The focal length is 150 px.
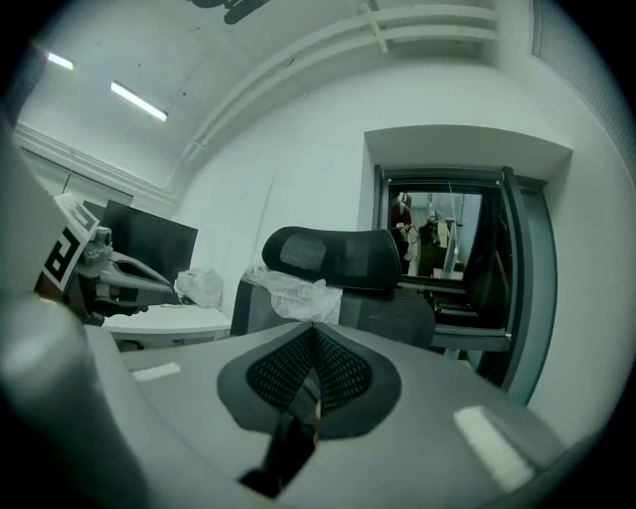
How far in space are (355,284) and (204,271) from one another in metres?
0.949

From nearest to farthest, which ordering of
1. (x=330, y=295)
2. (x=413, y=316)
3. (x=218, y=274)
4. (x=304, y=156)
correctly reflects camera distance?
(x=413, y=316)
(x=330, y=295)
(x=304, y=156)
(x=218, y=274)

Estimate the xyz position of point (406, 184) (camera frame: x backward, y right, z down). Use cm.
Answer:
(-72.4, 50.6, -36.5)

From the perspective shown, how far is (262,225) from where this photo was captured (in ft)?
2.643

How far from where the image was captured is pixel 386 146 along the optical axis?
2.085 ft

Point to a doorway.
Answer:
(448, 249)

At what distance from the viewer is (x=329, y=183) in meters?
0.631

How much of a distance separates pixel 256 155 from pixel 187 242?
0.882 meters

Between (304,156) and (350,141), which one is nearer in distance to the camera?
(350,141)

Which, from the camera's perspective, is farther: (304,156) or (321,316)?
(304,156)

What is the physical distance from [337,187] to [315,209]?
13.1 cm

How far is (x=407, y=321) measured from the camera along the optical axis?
259mm

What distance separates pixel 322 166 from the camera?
67.9cm

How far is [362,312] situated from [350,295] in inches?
1.84

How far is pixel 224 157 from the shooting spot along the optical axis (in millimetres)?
1699

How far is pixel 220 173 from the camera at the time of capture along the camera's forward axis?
1556 mm

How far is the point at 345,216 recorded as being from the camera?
0.548 metres

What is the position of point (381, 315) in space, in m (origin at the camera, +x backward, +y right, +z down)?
(-0.287, 0.137, 0.137)
